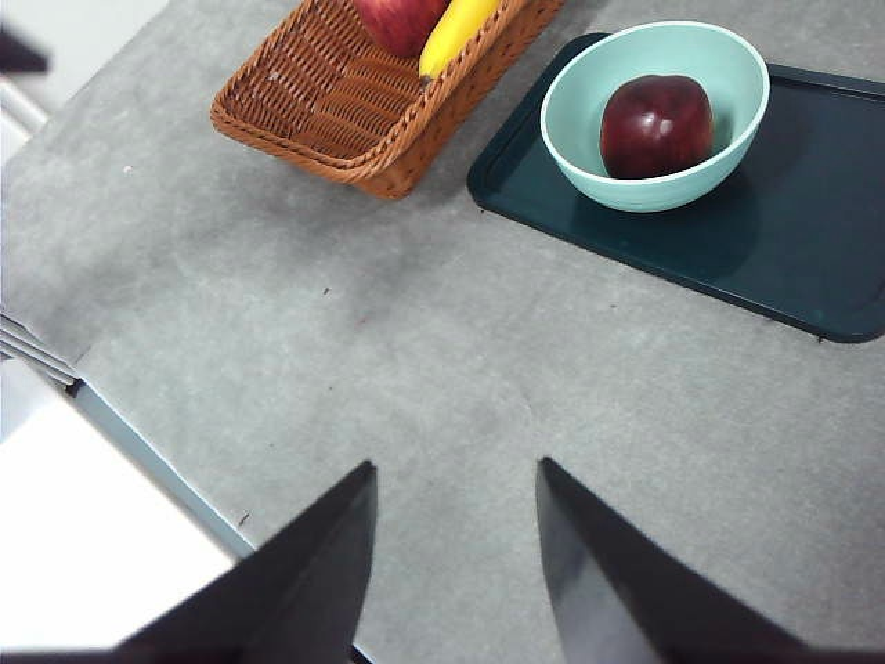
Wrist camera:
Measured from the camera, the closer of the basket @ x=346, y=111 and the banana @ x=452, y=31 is the banana.
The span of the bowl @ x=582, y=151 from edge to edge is 11.9 cm.
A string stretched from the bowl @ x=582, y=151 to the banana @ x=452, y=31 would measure 13.8 cm.
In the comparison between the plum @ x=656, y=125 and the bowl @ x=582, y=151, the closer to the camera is the plum.
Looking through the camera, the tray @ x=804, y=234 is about 33.5 cm away.
